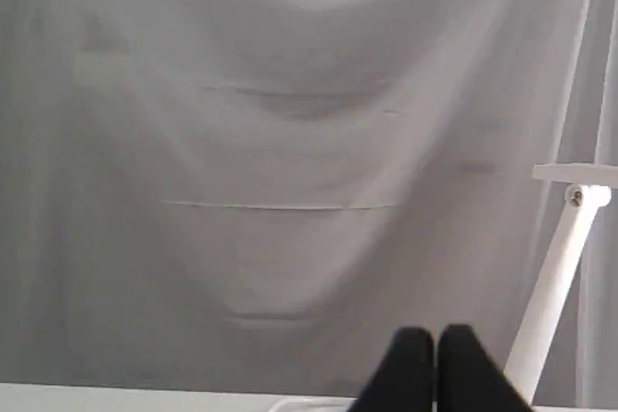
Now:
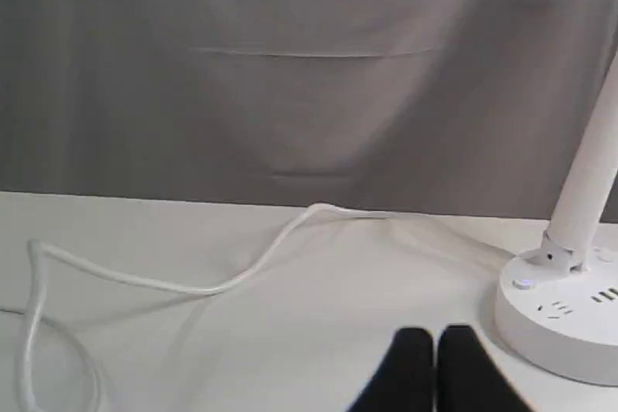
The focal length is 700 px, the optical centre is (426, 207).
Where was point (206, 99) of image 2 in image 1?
[175, 247]
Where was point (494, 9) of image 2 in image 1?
[445, 173]
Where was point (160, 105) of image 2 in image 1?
[131, 252]
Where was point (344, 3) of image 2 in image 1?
[310, 164]
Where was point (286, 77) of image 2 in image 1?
[252, 228]
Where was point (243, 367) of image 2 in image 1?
out of view
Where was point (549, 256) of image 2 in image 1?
out of view
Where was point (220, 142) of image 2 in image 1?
[185, 287]
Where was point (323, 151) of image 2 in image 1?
[284, 296]
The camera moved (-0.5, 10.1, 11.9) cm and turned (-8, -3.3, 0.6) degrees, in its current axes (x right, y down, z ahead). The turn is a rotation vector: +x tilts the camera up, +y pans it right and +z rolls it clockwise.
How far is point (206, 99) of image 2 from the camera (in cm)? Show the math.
In image 1: (175, 247)
Lens distortion: small
Corrected for the turn = (175, 247) rotated by (8, 3.3, -0.6) degrees = (219, 152)
Shift in y = 152 − 99 = 53 px
Pixels from centre = 152 − 207 = -55 px
Depth = (focal length × move down − pixels from centre × move ahead) ÷ shift = (700 × 10.1 − (-55) × 11.9) ÷ 53 = (7070 − (-654.5)) ÷ 53 = 7724.5 ÷ 53 = 145.7 cm
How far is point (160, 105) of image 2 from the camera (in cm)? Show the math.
In image 1: (131, 252)
Lens distortion: small
Corrected for the turn = (131, 252) rotated by (8, 3.3, -0.6) degrees = (177, 157)
Shift in y = 157 − 105 = 52 px
Pixels from centre = 157 − 207 = -50 px
Depth = (focal length × move down − pixels from centre × move ahead) ÷ shift = (700 × 10.1 − (-50) × 11.9) ÷ 52 = (7070 − (-595)) ÷ 52 = 7665 ÷ 52 = 147.4 cm
